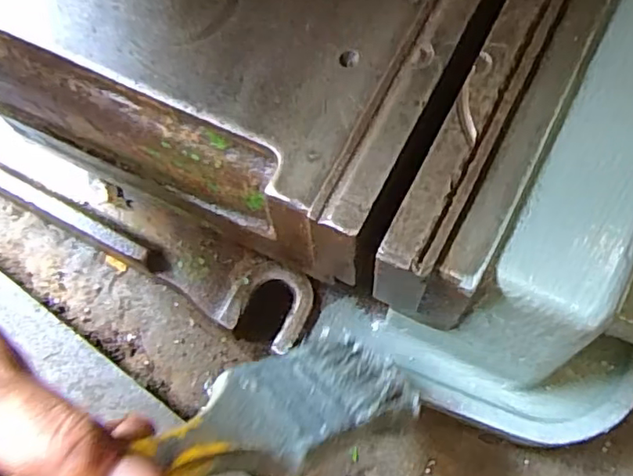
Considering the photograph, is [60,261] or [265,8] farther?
[60,261]

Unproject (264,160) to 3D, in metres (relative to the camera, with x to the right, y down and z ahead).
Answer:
(-0.020, -0.029, 0.231)

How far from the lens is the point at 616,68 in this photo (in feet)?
0.767

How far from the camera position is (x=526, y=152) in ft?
0.716

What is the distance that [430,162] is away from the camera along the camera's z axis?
213mm

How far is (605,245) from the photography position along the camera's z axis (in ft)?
0.677

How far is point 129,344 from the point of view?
0.337m

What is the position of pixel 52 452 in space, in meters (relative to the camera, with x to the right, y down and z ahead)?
(-0.063, 0.051, 0.138)

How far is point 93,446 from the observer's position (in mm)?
143

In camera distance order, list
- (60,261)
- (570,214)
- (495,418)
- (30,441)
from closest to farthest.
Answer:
1. (30,441)
2. (570,214)
3. (495,418)
4. (60,261)

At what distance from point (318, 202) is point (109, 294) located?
0.625ft

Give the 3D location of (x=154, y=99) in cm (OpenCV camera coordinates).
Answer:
(-6.3, -5.3, 23.7)

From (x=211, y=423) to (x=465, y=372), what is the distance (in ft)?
0.495

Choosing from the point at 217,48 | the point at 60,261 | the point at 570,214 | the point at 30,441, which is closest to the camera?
the point at 30,441

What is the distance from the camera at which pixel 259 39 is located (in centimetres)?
24.2

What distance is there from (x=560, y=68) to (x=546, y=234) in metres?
0.067

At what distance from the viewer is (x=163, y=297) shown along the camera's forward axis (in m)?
0.347

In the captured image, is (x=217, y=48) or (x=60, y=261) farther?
(x=60, y=261)

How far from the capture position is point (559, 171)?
0.218 meters

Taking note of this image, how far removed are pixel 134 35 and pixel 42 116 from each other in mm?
70

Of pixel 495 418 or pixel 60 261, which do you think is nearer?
pixel 495 418

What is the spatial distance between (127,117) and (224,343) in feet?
0.456

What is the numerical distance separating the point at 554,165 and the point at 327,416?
0.126m
